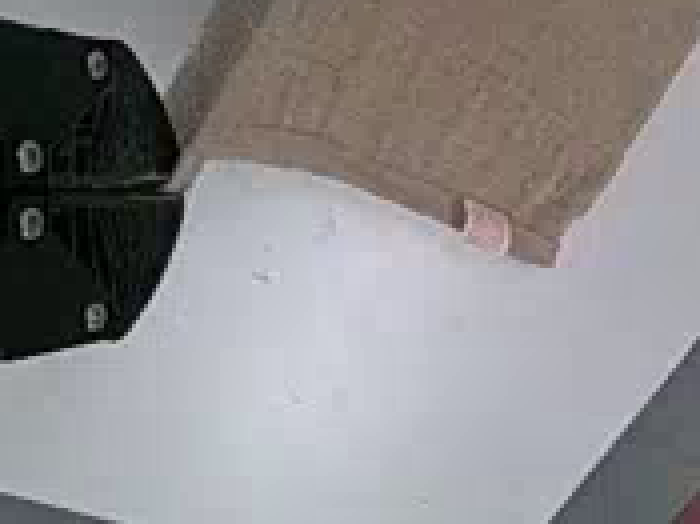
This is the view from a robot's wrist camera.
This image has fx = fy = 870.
<question>What's the 3D distance pixel <318, 198> to pixel <550, 302>? Report lengths in centimeters. Format: JSON</question>
<answer>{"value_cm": 15.1}</answer>
<question>Pixel <650, 114> is how far from the camera? Report lengths in centimeters. Format: JSON</question>
<answer>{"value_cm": 41.4}</answer>
<question>Need the camera-distance difference: pixel <606, 234> minus pixel <546, 54>. Report lengths in centimeters. Format: JSON</question>
<answer>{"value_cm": 7.3}</answer>
